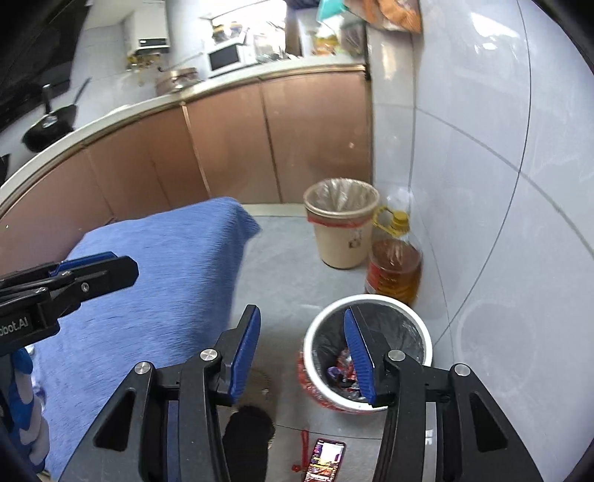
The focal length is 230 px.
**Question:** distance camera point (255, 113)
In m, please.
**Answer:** Point (255, 113) appears at a camera distance of 0.885 metres.

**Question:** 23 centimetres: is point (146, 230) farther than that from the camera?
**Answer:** yes

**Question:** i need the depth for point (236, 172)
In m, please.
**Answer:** Seen from the camera, point (236, 172) lies at a depth of 1.120 metres.

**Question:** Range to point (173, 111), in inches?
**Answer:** Relative to the camera, point (173, 111) sits at a depth of 33.2 inches.

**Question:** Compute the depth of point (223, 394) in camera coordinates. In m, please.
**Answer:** Seen from the camera, point (223, 394) lies at a depth of 0.060 metres.

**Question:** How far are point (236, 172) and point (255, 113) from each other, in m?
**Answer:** Point (236, 172) and point (255, 113) are 0.341 metres apart.

